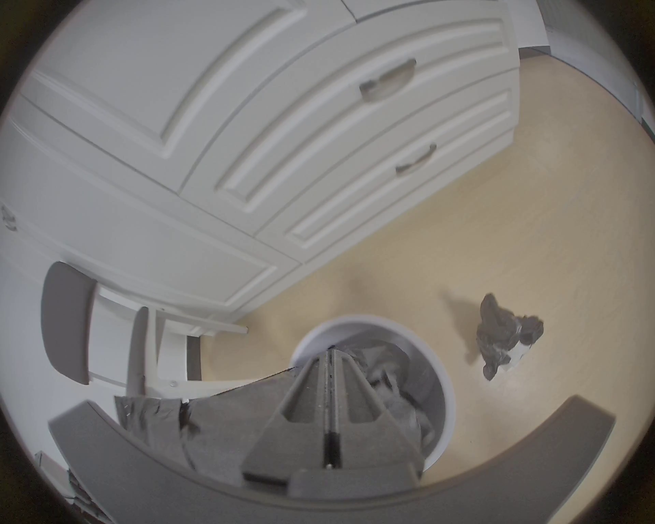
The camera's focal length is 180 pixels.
the surface at [340, 308]–the surface at [333, 193] distance: 31.1 cm.
Euclidean the surface at [178, 191]–the surface at [490, 280]: 65.5 cm.
the surface at [340, 308] z-depth: 49.9 cm.
lens-to-surface at [178, 191] distance: 24.6 cm.
far object the surface at [333, 193] vs the surface at [253, 176]: The surface at [333, 193].
